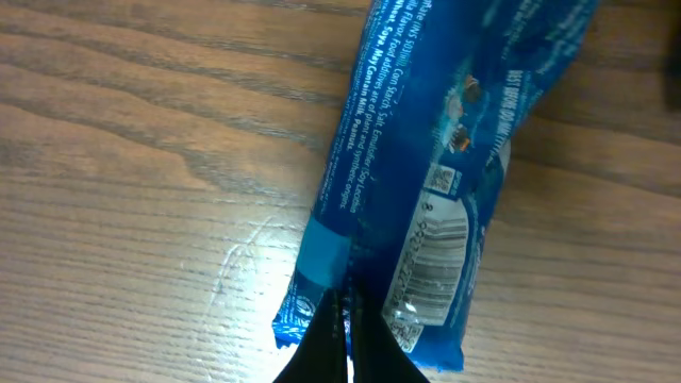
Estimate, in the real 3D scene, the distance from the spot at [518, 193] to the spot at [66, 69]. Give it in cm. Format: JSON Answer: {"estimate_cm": 16.0}
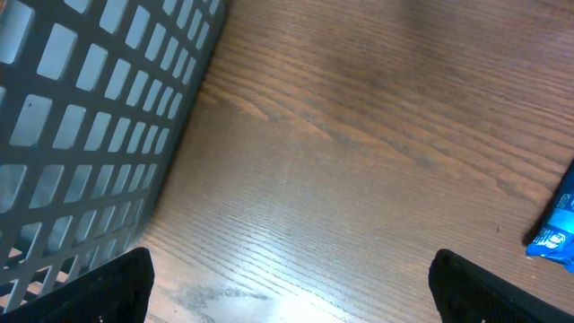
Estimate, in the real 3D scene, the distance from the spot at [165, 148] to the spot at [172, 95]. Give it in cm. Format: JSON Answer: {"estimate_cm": 6.0}
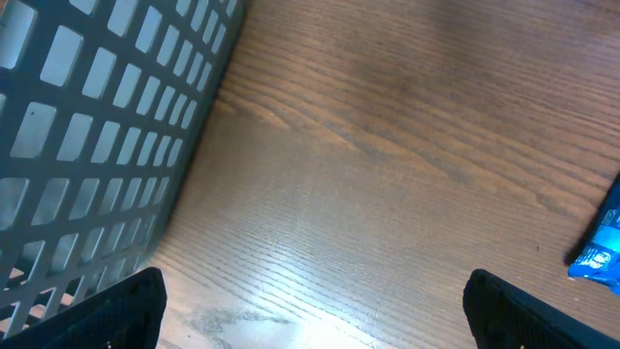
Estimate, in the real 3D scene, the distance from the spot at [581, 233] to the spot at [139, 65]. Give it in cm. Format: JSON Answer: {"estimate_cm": 38.8}
